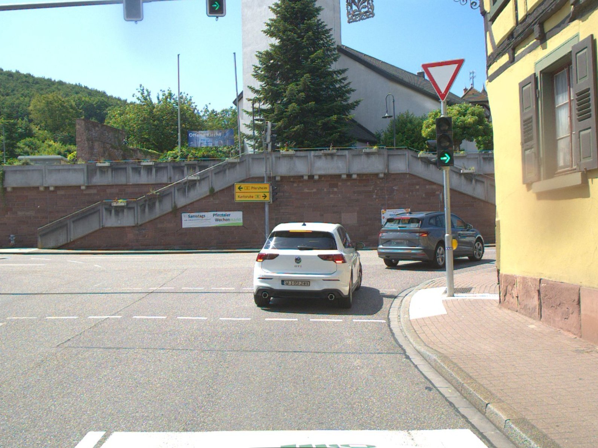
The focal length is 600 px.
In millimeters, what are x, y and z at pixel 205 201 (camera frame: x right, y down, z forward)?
(-5426, -1262, 34957)

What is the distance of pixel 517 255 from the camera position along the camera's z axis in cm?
898

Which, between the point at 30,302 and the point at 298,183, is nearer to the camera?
the point at 30,302

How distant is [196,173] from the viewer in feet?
123

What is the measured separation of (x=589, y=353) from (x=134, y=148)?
46.9 m

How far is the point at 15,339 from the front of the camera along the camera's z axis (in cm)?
793

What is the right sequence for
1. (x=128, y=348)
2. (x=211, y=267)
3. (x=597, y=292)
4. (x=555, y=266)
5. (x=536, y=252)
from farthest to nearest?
(x=211, y=267) > (x=536, y=252) > (x=555, y=266) > (x=128, y=348) > (x=597, y=292)

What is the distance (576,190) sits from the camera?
23.5ft

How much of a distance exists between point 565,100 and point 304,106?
32.5 metres

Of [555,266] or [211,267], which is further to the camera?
[211,267]

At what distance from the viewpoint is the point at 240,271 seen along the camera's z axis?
17671mm

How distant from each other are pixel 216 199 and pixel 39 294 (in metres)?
22.3

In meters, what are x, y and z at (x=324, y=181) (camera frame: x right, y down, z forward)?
(1.51, -2.36, 35.19)

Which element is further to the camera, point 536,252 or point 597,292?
point 536,252

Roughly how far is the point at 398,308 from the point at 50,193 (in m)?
31.9

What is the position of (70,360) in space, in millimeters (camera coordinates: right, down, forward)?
(-2505, 1431, 6610)

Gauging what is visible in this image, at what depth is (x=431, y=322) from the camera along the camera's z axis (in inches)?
349

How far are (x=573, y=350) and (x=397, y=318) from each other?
3587mm

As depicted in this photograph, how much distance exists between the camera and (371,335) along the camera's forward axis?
822 cm

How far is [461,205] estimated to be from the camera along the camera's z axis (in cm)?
3539

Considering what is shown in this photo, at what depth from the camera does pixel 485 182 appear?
116 ft

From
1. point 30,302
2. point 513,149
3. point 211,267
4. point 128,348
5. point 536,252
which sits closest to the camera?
point 128,348

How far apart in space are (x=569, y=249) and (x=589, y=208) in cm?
71
